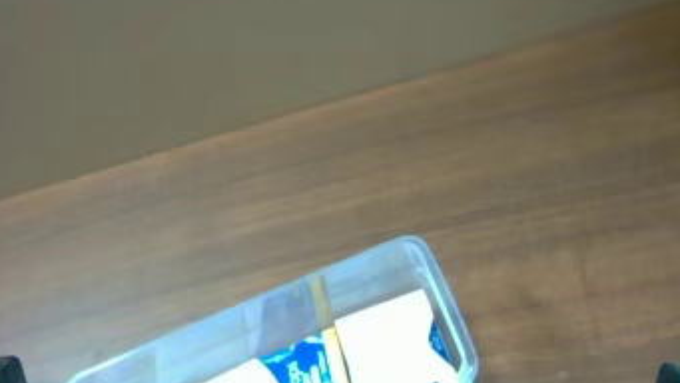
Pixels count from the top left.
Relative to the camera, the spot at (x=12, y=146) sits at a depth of 84 centimeters.
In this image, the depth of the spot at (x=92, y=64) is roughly 75 centimeters.
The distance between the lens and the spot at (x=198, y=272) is 70 centimeters.
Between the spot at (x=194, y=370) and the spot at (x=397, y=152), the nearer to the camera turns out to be the spot at (x=194, y=370).
